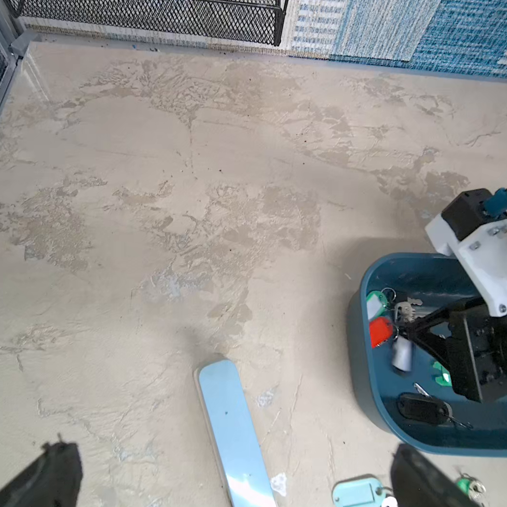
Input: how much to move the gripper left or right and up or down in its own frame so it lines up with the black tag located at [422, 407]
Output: right: 18.6 centimeters / down: 16.8 centimeters
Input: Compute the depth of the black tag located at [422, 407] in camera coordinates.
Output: 32.3 centimeters
